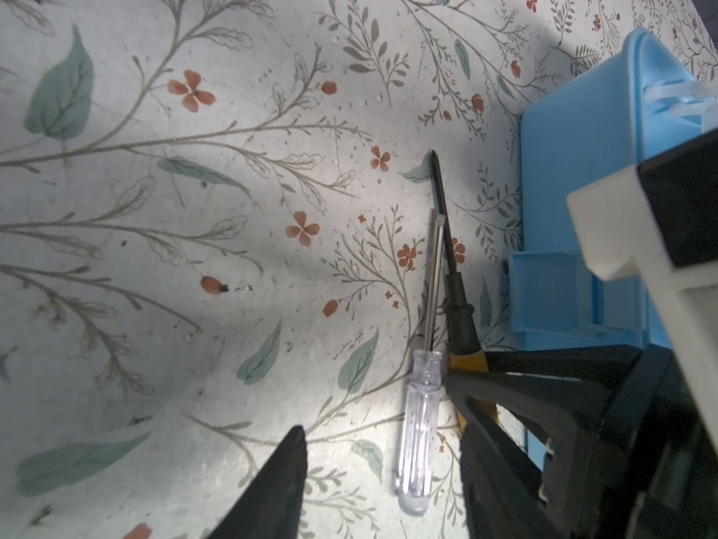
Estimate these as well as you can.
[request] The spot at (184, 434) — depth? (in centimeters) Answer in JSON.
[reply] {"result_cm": 11.7}
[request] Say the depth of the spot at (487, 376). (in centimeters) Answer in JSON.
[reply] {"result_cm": 14.0}
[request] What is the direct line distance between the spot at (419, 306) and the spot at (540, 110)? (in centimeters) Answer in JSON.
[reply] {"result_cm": 15.0}
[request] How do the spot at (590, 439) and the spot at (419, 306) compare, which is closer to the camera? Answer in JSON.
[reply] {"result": "spot at (590, 439)"}
